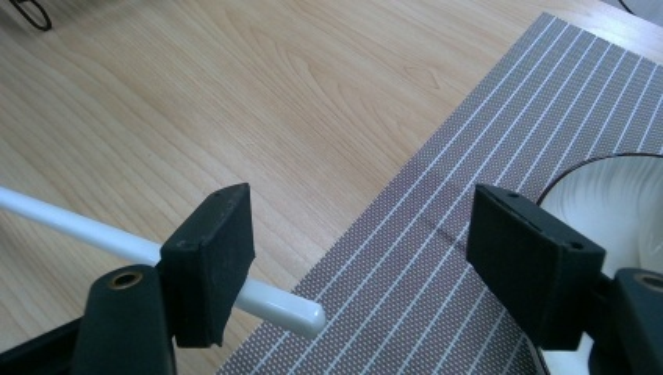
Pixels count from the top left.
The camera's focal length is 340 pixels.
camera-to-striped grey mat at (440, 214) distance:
0.199 m
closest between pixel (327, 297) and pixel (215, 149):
pixel (327, 297)
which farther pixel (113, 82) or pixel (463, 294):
pixel (113, 82)
